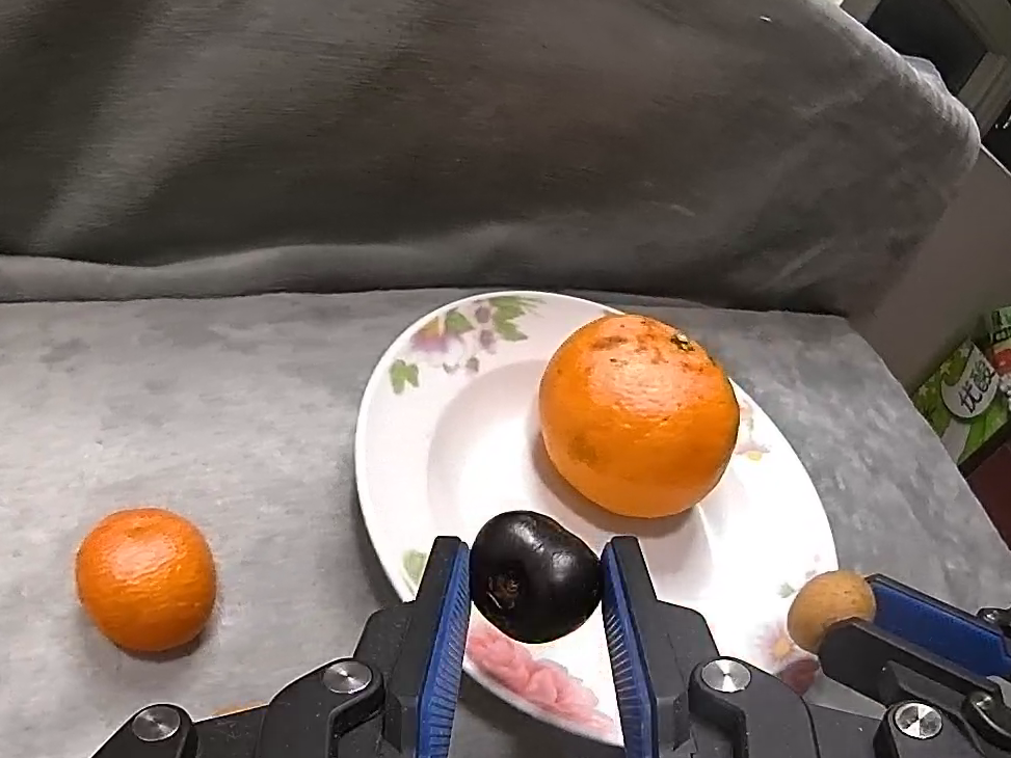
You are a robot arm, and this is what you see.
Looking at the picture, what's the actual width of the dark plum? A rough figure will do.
3 centimetres.

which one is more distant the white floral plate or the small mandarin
The white floral plate.

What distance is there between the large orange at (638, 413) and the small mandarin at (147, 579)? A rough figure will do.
15 centimetres.

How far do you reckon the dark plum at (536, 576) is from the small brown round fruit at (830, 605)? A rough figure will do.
10 centimetres.

